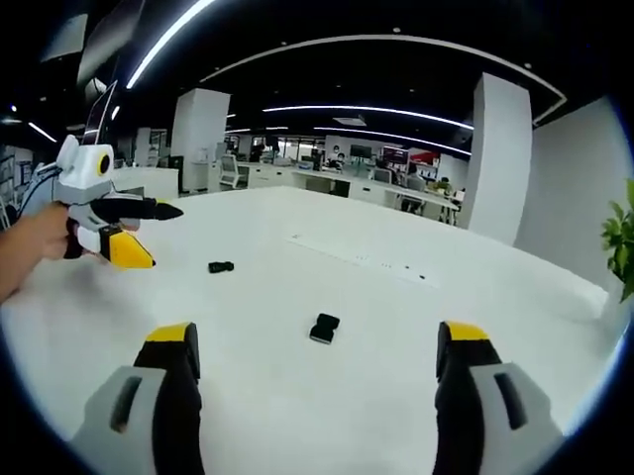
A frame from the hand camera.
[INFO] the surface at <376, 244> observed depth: 42.6 cm
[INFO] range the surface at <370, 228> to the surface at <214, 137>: 497.9 cm
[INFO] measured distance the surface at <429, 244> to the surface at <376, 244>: 17.0 cm
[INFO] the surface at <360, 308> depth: 21.7 cm
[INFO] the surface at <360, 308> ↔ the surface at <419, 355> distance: 8.6 cm
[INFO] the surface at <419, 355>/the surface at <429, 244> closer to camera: the surface at <419, 355>
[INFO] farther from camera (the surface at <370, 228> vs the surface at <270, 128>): the surface at <270, 128>
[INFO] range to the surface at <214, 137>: 413.2 cm
